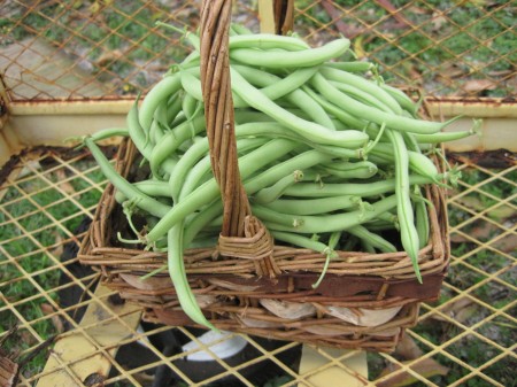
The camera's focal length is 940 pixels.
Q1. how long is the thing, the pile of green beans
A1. 28.6 centimetres

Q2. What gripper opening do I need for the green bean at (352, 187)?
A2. 0.9 centimetres

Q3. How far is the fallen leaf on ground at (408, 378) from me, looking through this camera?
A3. 89.5 centimetres

